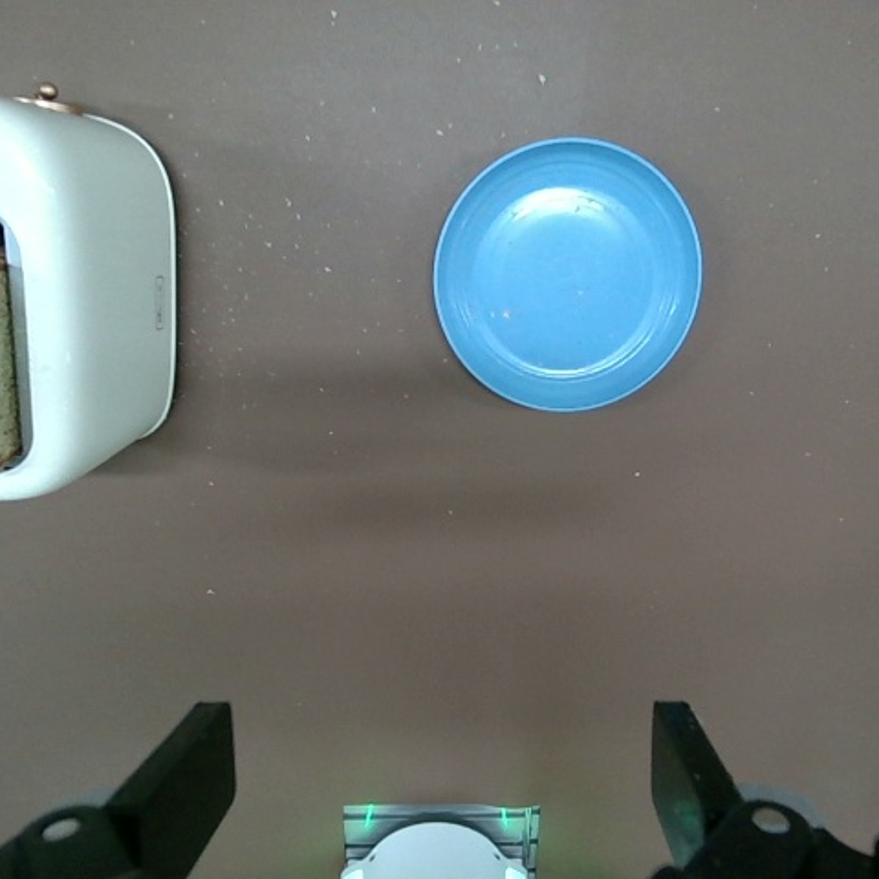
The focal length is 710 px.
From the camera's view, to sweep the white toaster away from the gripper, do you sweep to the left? yes
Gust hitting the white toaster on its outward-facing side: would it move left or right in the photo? right
